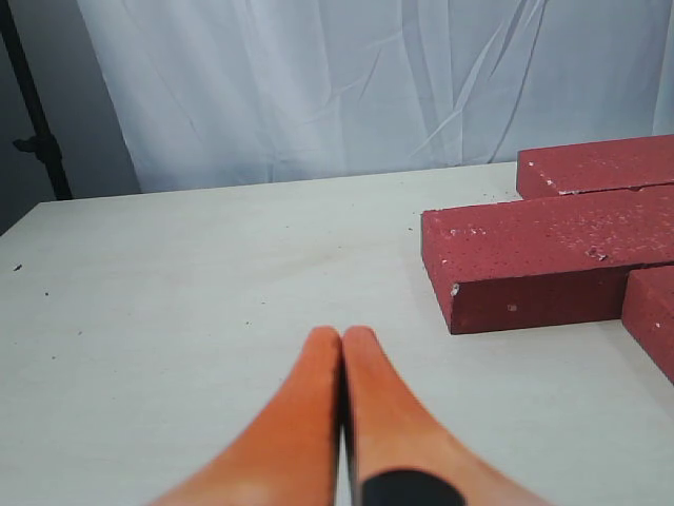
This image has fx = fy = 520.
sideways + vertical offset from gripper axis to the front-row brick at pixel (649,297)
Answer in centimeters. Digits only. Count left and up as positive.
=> [-21.5, -10.0]
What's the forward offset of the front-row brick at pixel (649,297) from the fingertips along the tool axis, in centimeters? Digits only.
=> 22.3
